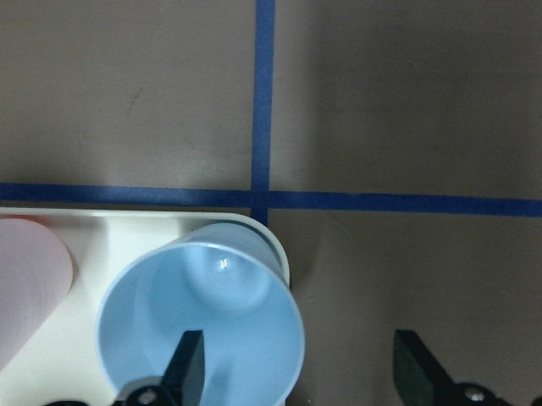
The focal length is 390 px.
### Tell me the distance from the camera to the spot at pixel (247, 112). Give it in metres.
I'd say 0.211 m.

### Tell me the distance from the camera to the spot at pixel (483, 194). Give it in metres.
I'd say 0.219 m.

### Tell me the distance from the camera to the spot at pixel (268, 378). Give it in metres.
I'd say 0.164 m.

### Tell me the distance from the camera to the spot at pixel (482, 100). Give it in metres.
I'd say 0.210 m.

